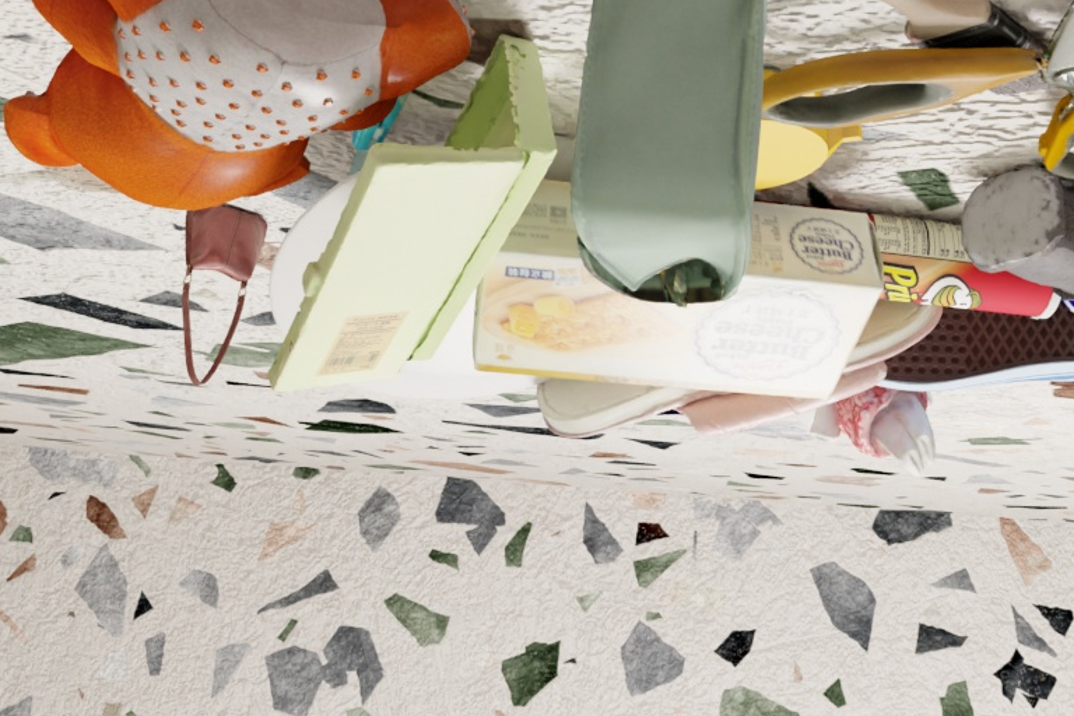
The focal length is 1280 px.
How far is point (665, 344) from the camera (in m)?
0.667
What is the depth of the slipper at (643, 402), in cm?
83.7
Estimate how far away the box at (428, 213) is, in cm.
59.5
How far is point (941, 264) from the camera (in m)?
0.734
